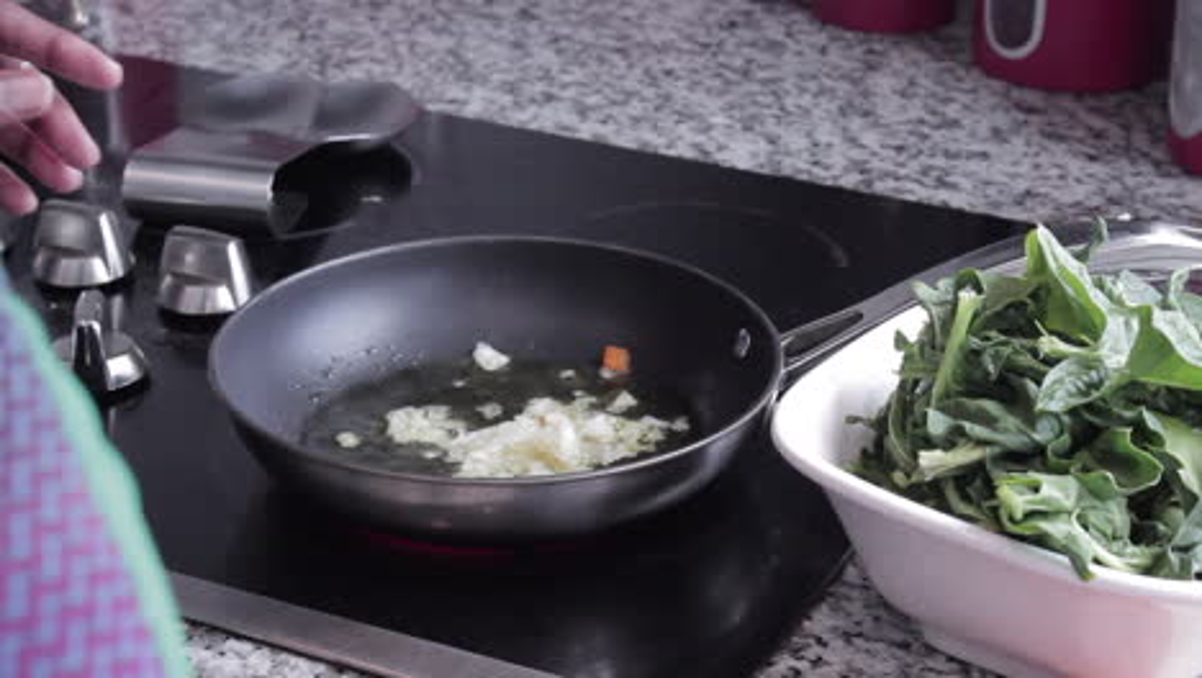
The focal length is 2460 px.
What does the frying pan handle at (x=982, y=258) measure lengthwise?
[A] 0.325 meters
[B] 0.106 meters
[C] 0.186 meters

[C]

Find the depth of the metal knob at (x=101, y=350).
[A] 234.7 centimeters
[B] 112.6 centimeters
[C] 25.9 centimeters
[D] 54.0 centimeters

[B]

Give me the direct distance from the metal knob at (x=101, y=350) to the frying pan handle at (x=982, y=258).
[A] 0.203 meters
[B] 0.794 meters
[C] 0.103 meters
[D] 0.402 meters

[D]

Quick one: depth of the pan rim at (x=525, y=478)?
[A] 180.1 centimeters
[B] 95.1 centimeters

[B]

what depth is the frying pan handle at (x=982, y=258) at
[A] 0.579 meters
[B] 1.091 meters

[B]

